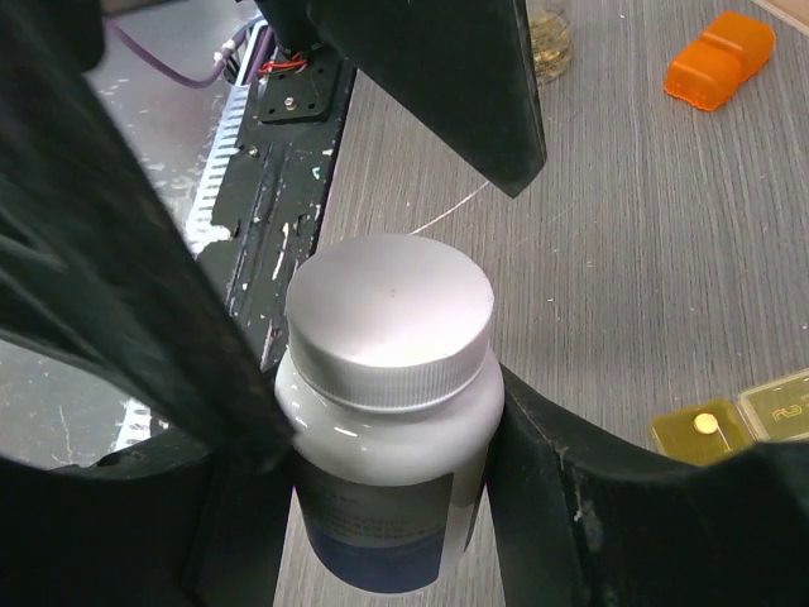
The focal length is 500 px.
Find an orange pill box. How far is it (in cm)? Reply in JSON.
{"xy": [735, 47], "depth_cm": 31.0}
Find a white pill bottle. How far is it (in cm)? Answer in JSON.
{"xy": [388, 382], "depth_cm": 8.1}
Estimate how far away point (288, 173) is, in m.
0.416
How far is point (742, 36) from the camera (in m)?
0.312
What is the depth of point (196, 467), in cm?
7.1
